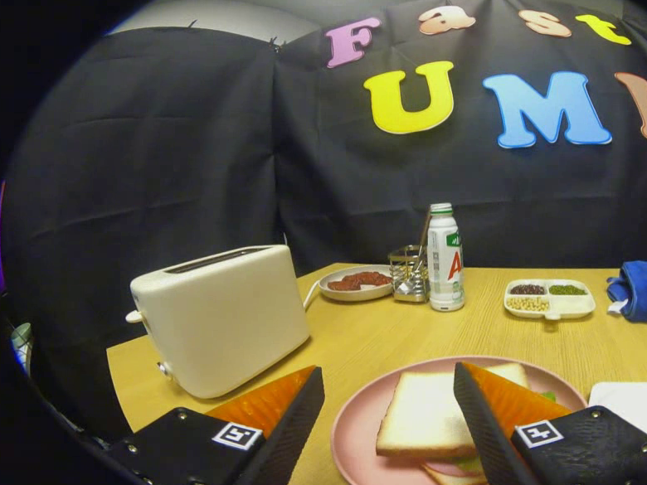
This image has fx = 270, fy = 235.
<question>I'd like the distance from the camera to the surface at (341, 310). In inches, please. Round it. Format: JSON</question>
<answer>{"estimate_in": 20}</answer>
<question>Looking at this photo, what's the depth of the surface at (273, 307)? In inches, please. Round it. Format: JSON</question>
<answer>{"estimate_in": 13}</answer>
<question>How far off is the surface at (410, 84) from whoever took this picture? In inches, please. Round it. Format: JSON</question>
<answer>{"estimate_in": 27}</answer>
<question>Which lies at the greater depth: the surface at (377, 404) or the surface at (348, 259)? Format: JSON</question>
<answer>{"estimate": "surface at (348, 259)"}</answer>
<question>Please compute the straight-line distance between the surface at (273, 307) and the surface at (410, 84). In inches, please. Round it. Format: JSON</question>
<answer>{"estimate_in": 32}</answer>
